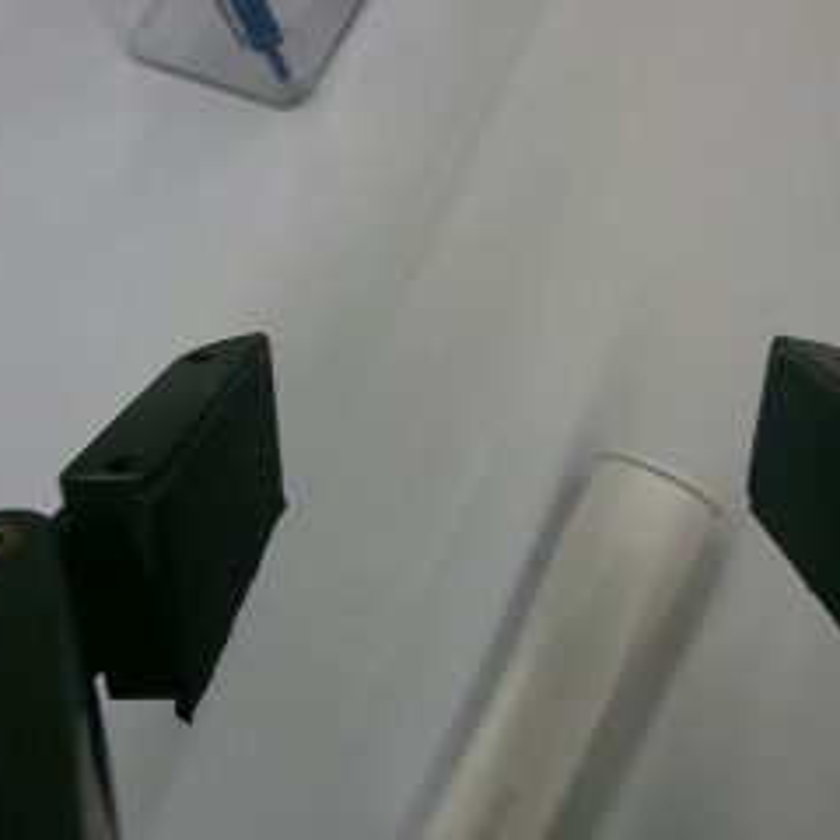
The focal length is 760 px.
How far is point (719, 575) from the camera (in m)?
0.159
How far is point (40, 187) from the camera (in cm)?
20.4
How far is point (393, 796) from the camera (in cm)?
15.2
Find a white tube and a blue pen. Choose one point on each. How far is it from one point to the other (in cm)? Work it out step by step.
White tube: pixel (642, 516), depth ~ 13.9 cm
Blue pen: pixel (260, 40), depth ~ 18.2 cm
Difference in the image plane ~ 13.6 cm
Depth difference = 18.2 - 13.9 = 4.3 cm
Distance = sqrt(difference in the image plane**2 + depth difference**2) = sqrt(13.6**2 + 4.3**2) = 14.3 cm
